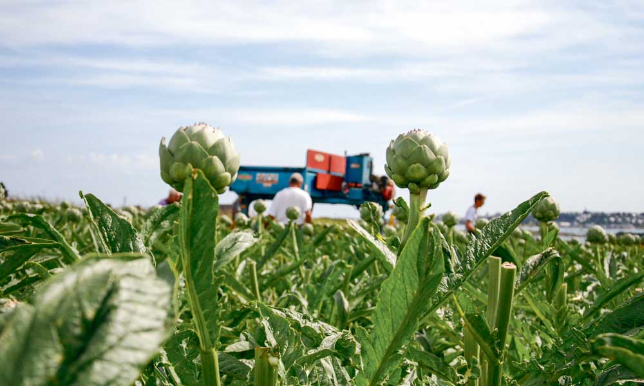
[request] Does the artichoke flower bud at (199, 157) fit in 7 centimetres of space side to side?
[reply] No.
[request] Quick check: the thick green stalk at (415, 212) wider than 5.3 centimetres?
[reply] No.
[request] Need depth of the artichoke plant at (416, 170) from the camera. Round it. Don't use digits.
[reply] One hundred fifty-four centimetres.
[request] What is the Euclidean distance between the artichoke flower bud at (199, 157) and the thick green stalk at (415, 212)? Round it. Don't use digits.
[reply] Thirty-eight centimetres.
